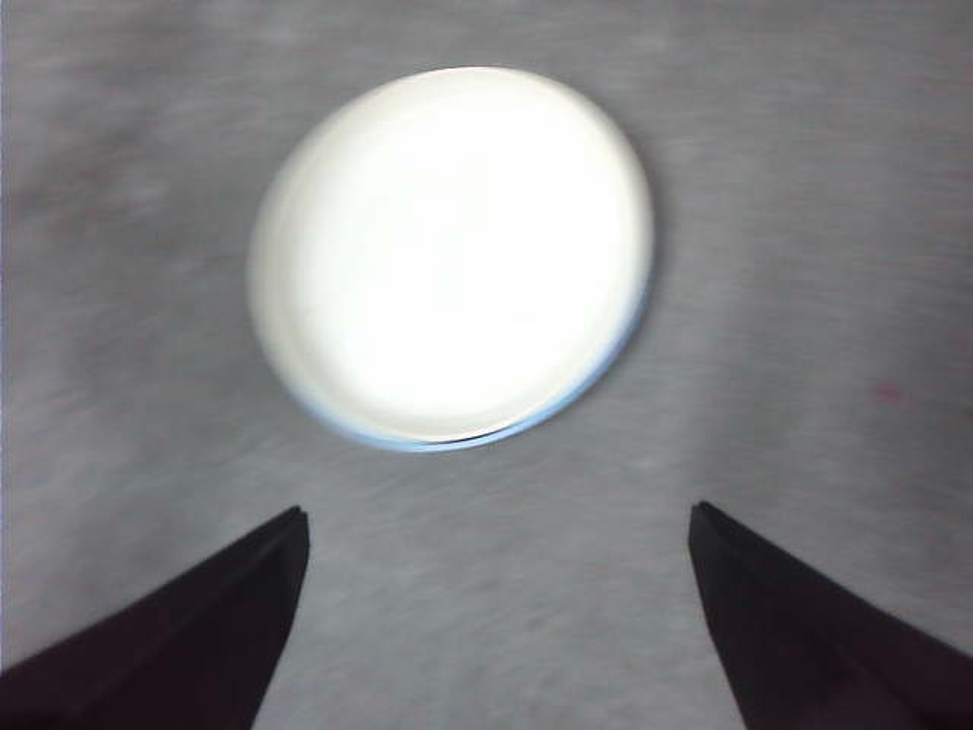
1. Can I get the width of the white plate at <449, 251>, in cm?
23.4
